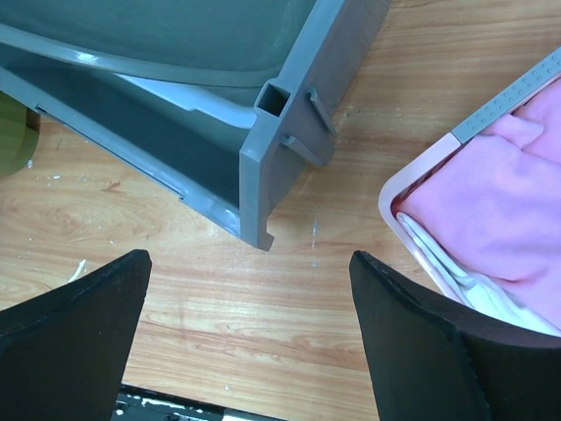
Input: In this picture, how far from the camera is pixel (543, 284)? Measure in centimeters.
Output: 23.3
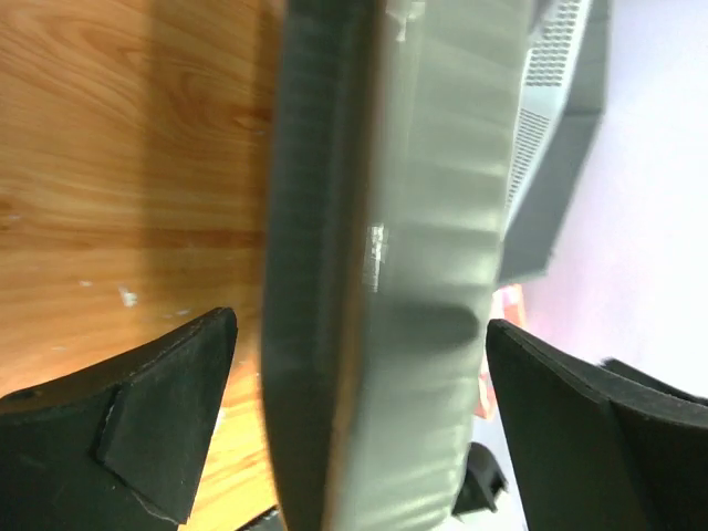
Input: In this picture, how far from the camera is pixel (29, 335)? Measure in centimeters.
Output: 23.4
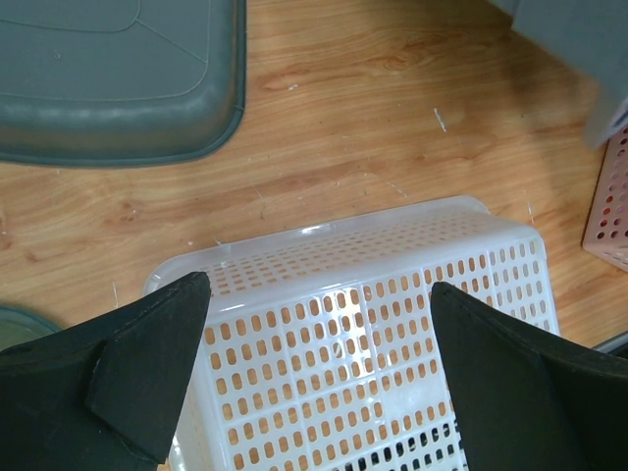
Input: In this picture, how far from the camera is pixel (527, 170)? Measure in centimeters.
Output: 42.6
